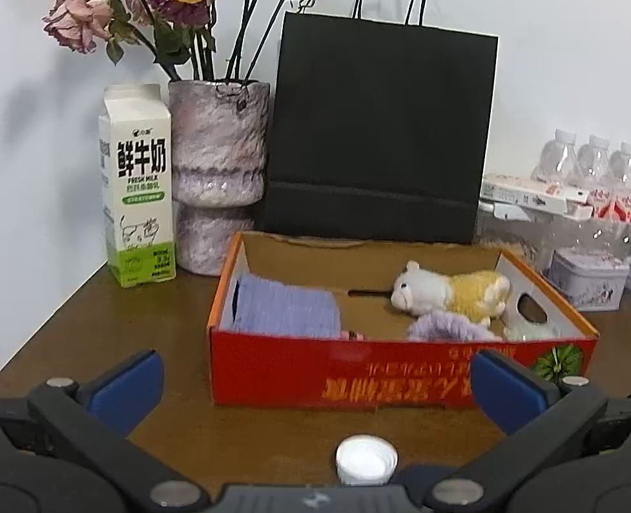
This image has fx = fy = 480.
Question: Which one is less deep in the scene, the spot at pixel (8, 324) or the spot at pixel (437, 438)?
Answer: the spot at pixel (437, 438)

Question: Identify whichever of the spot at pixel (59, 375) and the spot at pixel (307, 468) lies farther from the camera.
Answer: the spot at pixel (59, 375)

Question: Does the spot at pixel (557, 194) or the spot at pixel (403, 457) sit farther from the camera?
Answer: the spot at pixel (557, 194)

